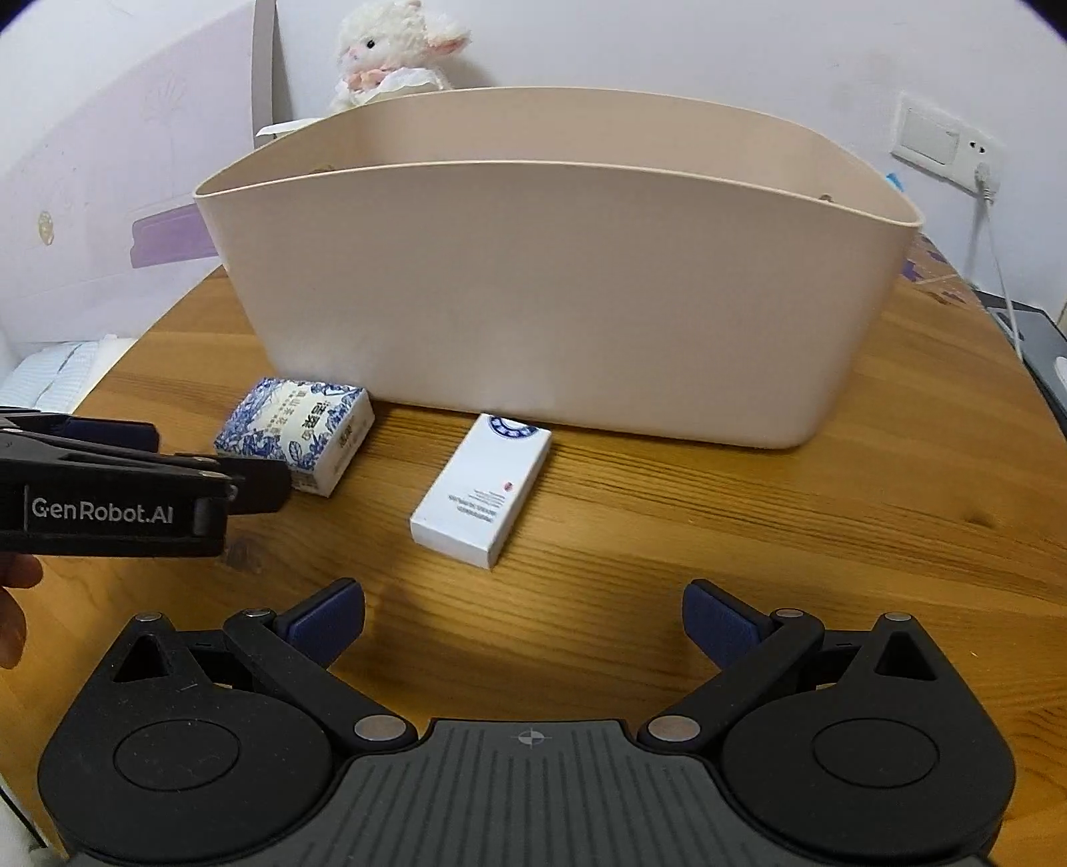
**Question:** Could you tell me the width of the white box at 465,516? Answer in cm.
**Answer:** 3.2

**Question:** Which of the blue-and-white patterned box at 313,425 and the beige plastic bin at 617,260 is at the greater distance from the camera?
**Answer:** blue-and-white patterned box

